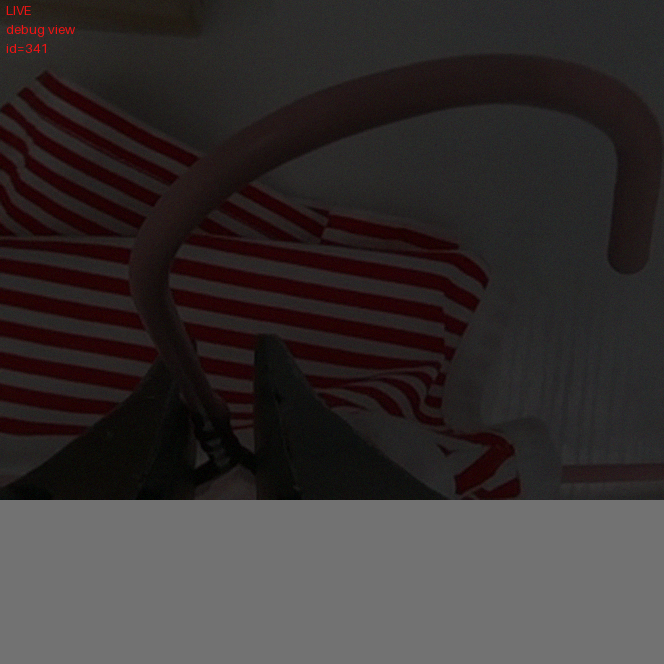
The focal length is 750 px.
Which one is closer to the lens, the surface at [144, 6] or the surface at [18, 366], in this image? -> the surface at [18, 366]
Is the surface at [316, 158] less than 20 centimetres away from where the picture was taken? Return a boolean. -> false
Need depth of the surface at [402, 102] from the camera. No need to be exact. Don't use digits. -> eight centimetres
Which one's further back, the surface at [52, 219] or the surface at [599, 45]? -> the surface at [599, 45]
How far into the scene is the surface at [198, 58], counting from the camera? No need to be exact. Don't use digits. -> thirty centimetres
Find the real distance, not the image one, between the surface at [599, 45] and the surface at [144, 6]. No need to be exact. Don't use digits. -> seventeen centimetres
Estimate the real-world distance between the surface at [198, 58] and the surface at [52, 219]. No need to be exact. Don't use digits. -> nine centimetres
